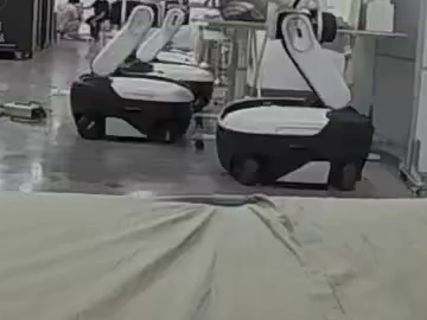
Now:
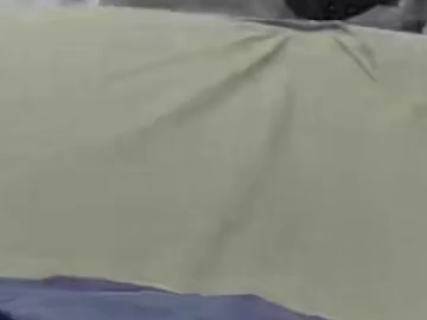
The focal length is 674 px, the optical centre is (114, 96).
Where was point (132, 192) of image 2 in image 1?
out of view
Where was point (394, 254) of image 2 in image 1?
out of view
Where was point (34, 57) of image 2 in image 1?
out of view
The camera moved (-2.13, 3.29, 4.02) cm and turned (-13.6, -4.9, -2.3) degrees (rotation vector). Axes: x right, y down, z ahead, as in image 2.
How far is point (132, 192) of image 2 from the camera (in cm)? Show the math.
In image 1: out of view, so can't triangulate
Depth by eye: about 48.0 cm
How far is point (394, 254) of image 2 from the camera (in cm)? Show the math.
In image 1: out of view, so can't triangulate
Depth by eye: about 42.1 cm
